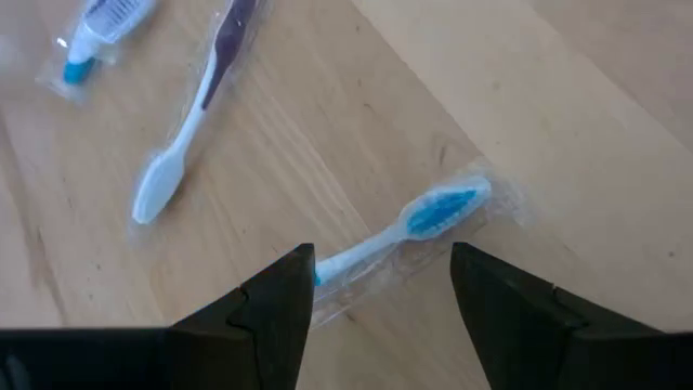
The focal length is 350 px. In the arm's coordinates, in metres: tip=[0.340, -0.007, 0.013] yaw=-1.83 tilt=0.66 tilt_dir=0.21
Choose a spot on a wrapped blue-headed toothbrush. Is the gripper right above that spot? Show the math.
Wrapped blue-headed toothbrush: pixel (417, 230)
Going straight down, the gripper lands at: (392, 257)
Error right in the picture: about 0.009 m
Error up in the picture: about 0.009 m
Picture right, in the arm's axes = (cos(yaw), sin(yaw)) = (cos(-1.83), sin(-1.83)) = (-0.256, -0.967)
Picture up, in the arm's axes = (-sin(yaw), cos(yaw)) = (0.967, -0.256)
Move = error right * picture right + error up * picture up = 0.009 * (-0.256, -0.967) + 0.009 * (0.967, -0.256) = (0.006, -0.011) m
Target = tip + move = (0.340, -0.007) + (0.006, -0.011) = (0.346, -0.018) m
Distance to move = sqrt(0.006^2 + (-0.011)^2) = 0.013 m
Lined up (within 0.02 m)? 0.013 < 0.02, so yes
